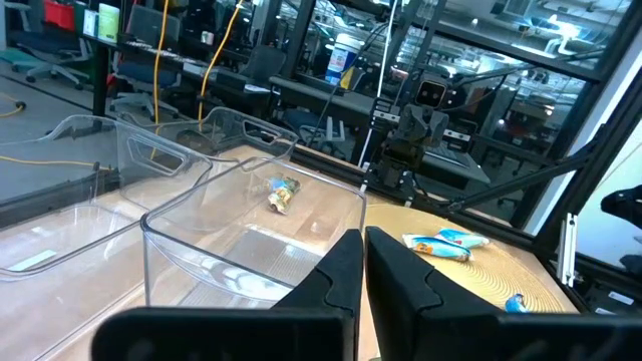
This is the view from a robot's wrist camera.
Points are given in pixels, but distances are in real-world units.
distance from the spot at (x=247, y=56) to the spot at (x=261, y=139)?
Approx. 10.0ft.
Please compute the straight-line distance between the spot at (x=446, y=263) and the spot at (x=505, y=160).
Approx. 11.2ft.
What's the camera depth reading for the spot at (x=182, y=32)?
Approx. 11.7ft.
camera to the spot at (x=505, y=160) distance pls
Approx. 11.3ft.
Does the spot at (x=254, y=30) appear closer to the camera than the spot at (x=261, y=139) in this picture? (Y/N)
N.
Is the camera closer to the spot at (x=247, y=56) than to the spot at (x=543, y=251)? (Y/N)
N.
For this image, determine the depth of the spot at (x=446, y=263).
Approx. 1.7ft.
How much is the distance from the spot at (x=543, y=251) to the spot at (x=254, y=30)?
Approx. 11.7ft.
